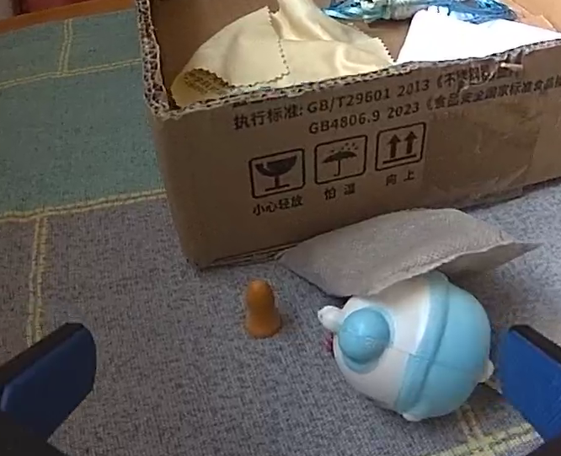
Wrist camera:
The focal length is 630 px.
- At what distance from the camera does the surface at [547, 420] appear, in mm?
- 106 mm
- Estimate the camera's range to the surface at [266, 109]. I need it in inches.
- 8.1 in
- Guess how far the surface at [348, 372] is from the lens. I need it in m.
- 0.188 m
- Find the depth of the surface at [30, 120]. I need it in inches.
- 13.2 in
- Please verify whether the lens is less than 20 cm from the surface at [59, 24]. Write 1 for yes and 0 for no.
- 0
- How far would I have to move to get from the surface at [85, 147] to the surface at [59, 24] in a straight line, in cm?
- 15.8 cm
